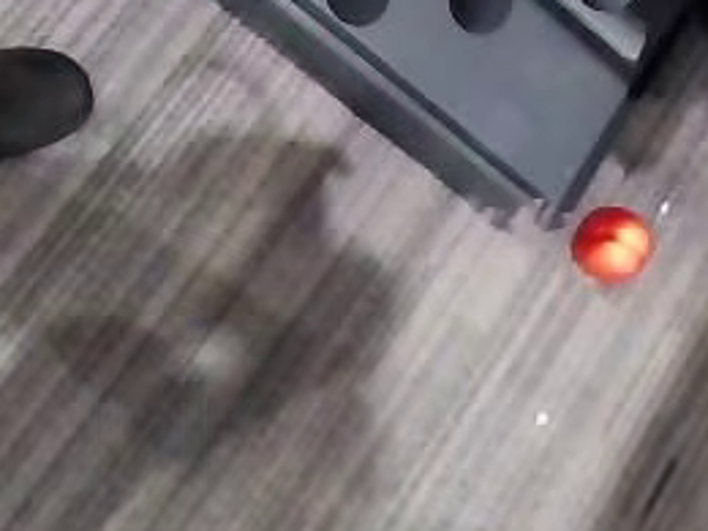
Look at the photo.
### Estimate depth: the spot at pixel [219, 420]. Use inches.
About 23.5 in from the camera.

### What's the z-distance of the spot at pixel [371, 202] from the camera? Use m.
Somewhere near 0.610 m.

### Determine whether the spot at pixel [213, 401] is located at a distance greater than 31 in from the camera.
no

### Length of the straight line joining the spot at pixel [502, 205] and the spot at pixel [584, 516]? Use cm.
They're about 25.8 cm apart.

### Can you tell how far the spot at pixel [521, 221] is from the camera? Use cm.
Close to 63.7 cm.

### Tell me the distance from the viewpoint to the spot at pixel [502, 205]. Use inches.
Looks like 24.9 in.

